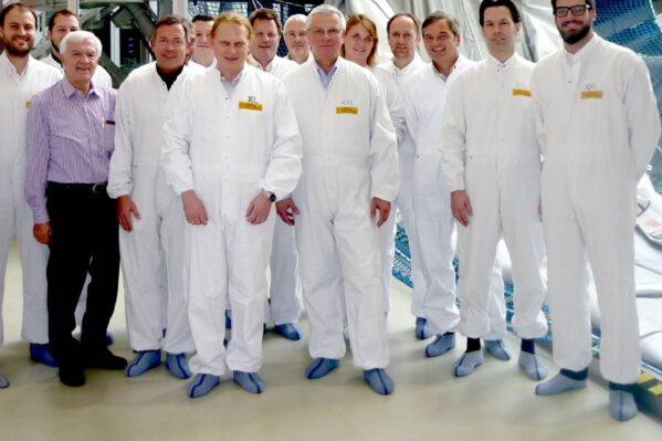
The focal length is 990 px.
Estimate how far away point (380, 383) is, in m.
4.630
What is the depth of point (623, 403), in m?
4.207
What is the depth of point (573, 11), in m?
4.434
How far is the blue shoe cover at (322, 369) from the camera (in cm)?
486.8
